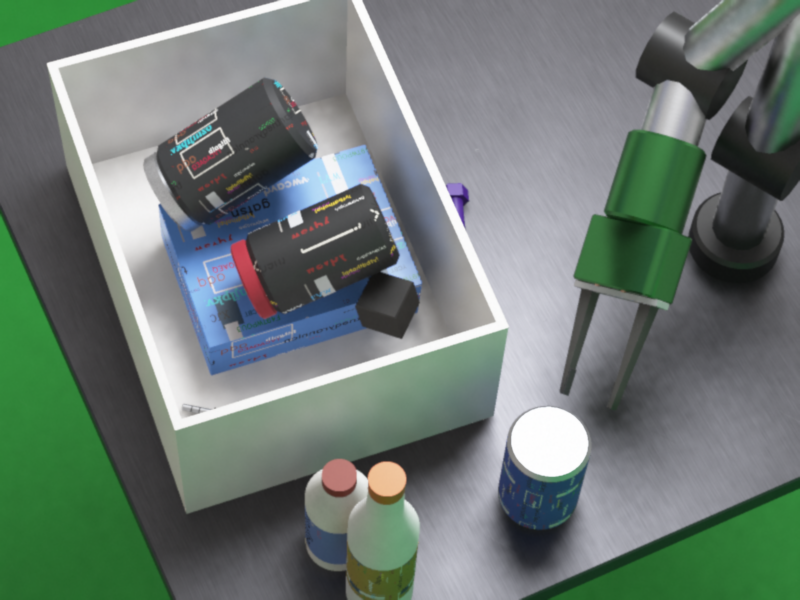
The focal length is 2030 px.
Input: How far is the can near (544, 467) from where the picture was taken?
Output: Estimated at 1.75m.
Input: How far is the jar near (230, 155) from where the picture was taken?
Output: Estimated at 1.82m.
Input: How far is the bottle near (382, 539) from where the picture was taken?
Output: Estimated at 1.66m.
